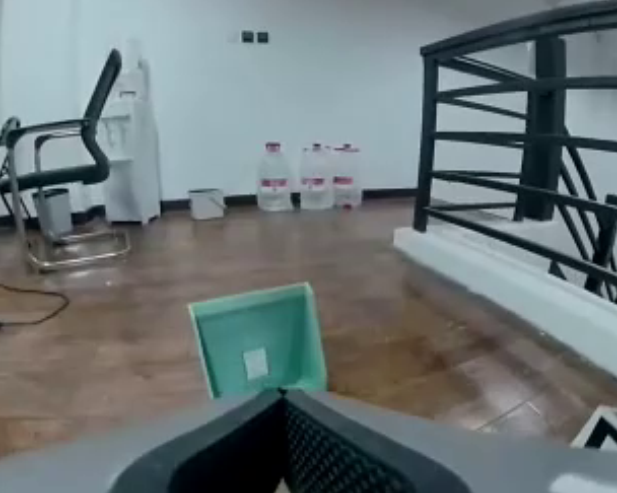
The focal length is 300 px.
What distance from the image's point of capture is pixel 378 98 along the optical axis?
2.002m

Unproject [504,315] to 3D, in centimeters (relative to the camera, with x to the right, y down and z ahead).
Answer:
(56.1, 19.3, 80.4)

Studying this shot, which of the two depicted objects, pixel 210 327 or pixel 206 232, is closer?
pixel 210 327

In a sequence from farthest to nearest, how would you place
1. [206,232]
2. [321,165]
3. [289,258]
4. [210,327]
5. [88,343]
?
[321,165], [206,232], [289,258], [88,343], [210,327]

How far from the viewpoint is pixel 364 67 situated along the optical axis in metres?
1.898

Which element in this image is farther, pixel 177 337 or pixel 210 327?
pixel 177 337

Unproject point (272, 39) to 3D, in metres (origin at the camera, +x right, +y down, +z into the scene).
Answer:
(-0.190, -1.278, 1.672)

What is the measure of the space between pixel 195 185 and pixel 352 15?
152.9cm

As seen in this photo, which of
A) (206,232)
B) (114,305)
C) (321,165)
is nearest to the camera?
(114,305)

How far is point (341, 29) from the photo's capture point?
5.793 feet

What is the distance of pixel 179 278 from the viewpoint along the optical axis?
38.99 inches

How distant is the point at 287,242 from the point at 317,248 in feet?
0.498

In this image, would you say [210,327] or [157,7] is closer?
[210,327]

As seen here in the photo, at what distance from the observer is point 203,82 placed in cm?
164.0

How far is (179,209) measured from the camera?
1862 mm

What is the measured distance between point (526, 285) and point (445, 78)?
6.389 ft

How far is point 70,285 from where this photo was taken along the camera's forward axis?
2.941 ft

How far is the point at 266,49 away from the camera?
1.683 m

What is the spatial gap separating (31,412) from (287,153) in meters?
1.850

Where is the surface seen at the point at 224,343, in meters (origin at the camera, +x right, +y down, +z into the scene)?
(-0.137, 0.163, 0.481)

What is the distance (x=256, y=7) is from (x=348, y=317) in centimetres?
186.0

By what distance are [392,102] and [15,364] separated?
2.397 metres

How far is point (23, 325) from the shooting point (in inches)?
25.89
